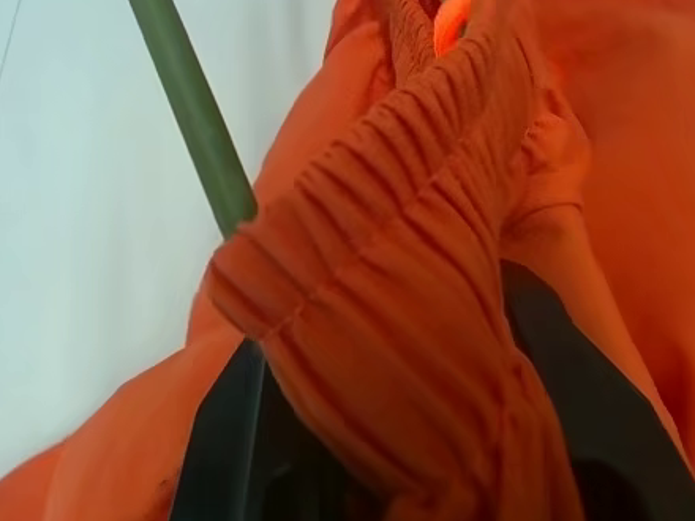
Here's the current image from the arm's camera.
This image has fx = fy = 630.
Where along the depth axis is pixel column 640, row 395, counting from the camera? Tell me briefly. -> The camera is 63 mm from pixel column 640, row 395.
So how far away from us is pixel column 185, row 248 in this picture? Tell me briefly. -> I'd estimate 216 mm.
Work out how far pixel column 81, row 365 is from the camera's viewpoint. Tell me briefly. -> Around 212 mm.
Determine the additional camera distance of pixel column 116, row 430 over pixel column 514, row 374. Tell me briefly. -> Depth difference is 93 mm.
What is the Euclidean distance between pixel column 185, row 248 and pixel column 514, row 374? Tell me briefly. -> About 171 mm, straight-line.
Which one's nearer, pixel column 130, row 141 or pixel column 556, row 253? Tell me briefly. -> Pixel column 556, row 253, it seems.
I need the actual distance from pixel column 116, row 430 to pixel column 130, row 141, not the on-screen one. Tell me briefly. -> ~131 mm
How far is it from pixel column 81, row 365 over to pixel column 640, row 395? Tell me briefly. -> Somewhere around 192 mm.
